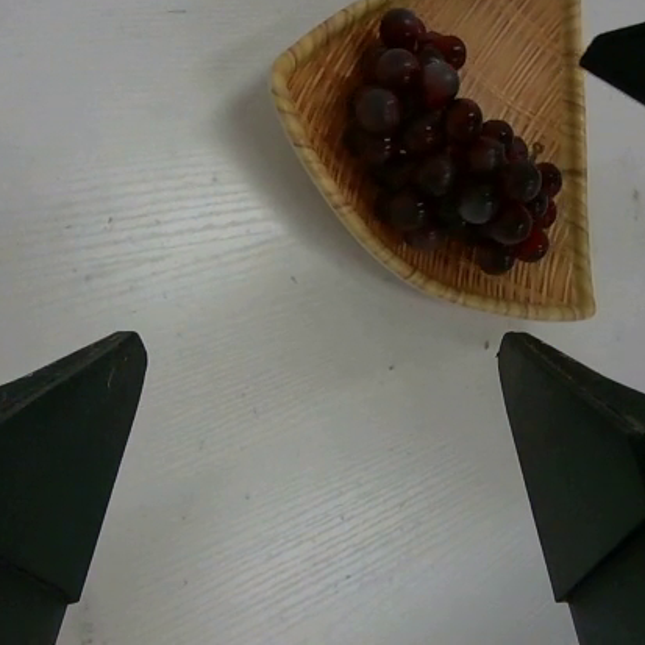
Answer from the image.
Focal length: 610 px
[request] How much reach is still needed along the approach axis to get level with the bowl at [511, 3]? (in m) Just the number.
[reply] 0.284
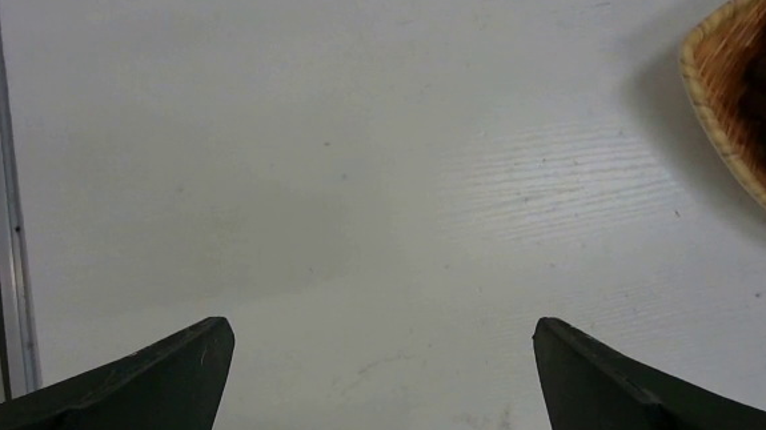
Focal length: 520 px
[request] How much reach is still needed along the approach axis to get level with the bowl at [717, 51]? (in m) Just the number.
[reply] 0.222
